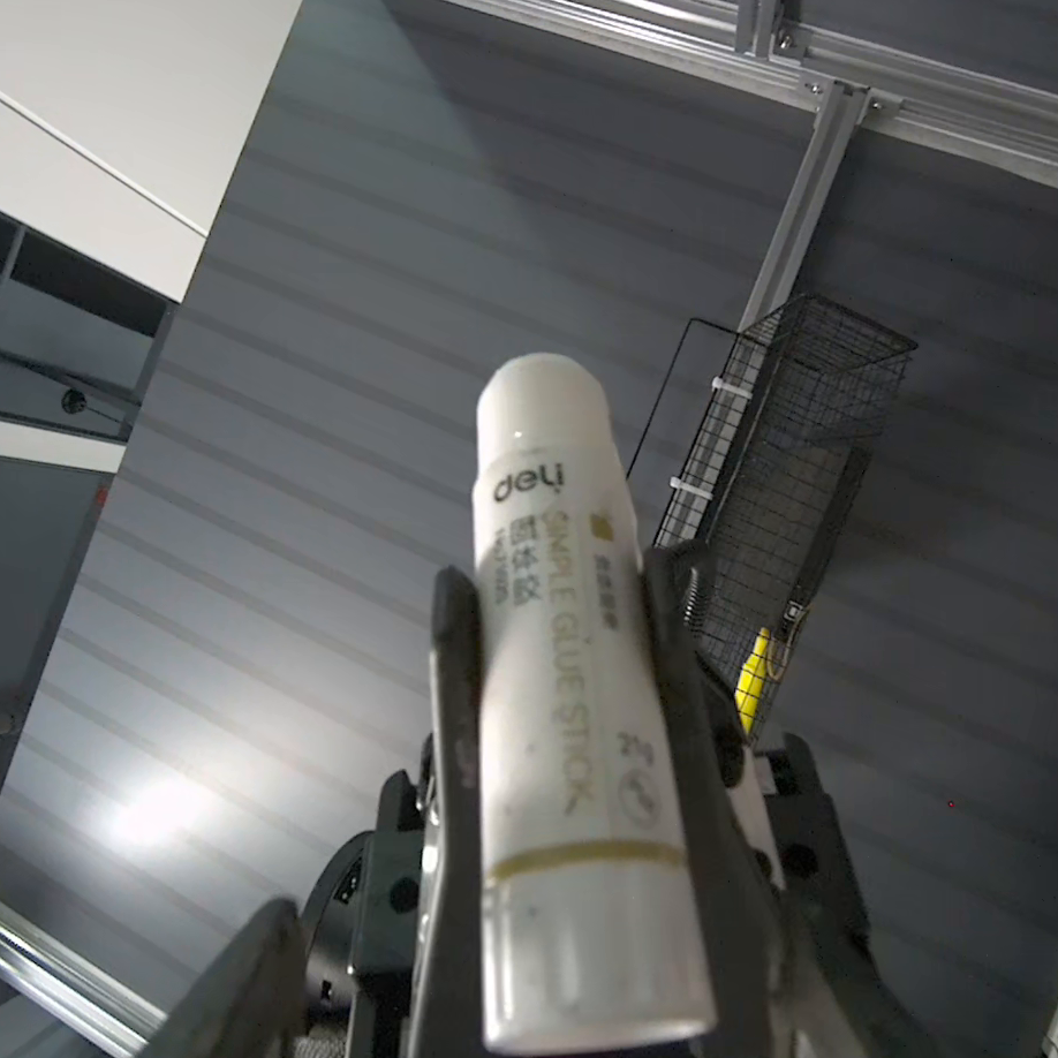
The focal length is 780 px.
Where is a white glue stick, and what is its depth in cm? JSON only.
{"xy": [596, 960], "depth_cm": 7.9}
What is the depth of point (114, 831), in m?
0.778
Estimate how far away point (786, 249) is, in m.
0.692
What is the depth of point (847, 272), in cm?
69.2
